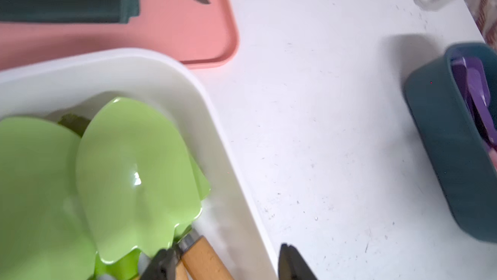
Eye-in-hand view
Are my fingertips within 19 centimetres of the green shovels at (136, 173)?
yes
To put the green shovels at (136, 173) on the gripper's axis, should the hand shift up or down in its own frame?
down
